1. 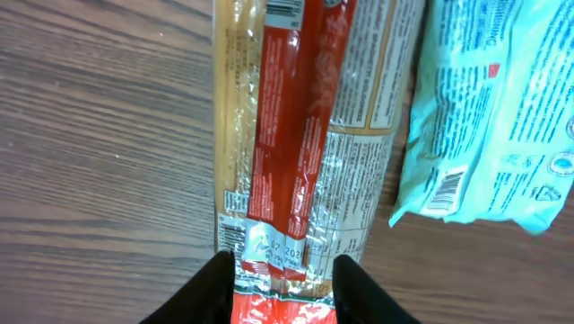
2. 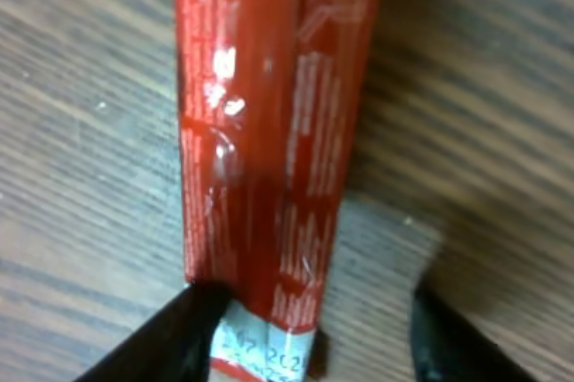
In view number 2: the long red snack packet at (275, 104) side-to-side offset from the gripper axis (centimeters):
left: 0.5
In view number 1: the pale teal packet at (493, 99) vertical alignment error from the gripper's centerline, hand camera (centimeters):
up: 4.5
